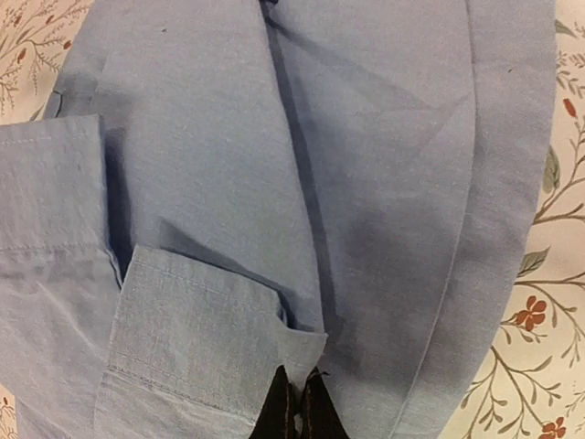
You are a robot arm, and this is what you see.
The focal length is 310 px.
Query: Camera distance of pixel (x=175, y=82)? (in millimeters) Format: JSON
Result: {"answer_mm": 126}
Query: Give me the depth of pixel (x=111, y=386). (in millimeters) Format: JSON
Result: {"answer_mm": 114}
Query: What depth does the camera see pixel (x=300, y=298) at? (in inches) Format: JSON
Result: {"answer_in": 4.3}
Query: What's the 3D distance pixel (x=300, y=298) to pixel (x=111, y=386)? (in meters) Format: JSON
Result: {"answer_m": 0.101}
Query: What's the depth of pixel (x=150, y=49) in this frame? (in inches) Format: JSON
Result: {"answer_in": 5.2}
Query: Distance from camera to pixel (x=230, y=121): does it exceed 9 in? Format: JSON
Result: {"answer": false}
